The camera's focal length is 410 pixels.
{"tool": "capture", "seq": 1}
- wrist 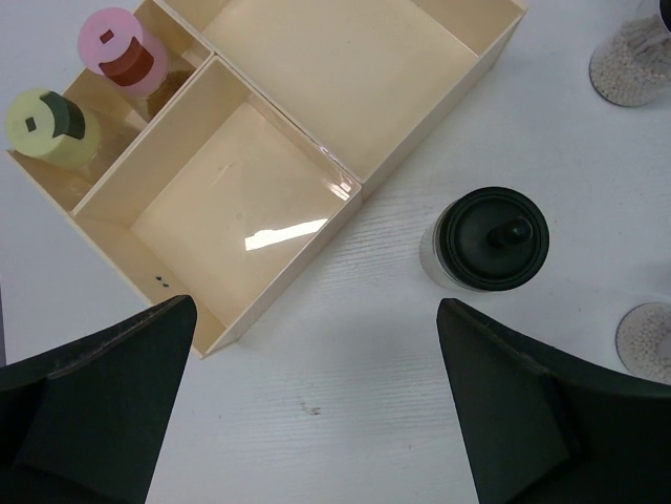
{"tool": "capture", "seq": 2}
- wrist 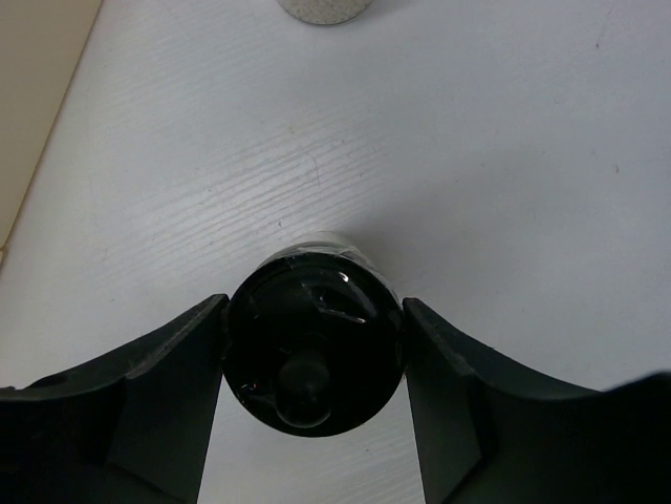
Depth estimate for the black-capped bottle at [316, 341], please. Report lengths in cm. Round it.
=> Approximately 12 cm.
